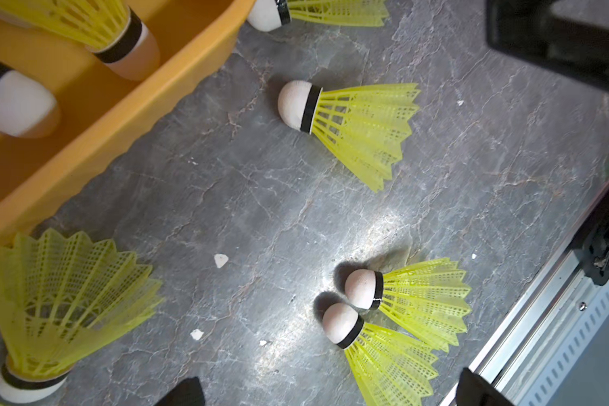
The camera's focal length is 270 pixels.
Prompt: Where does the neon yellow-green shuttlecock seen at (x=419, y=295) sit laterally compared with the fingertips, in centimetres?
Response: Right: 6.0 centimetres.

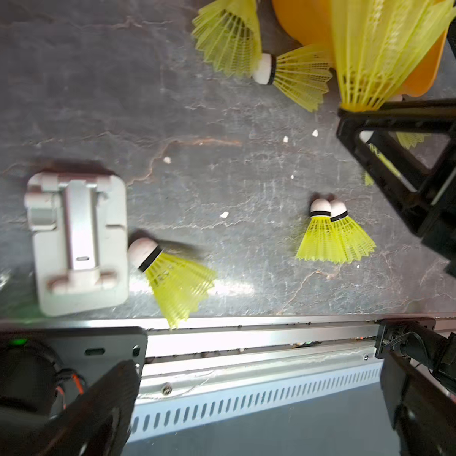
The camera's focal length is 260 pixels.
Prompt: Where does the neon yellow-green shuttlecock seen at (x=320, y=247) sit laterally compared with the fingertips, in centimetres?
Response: Right: 7.5 centimetres.

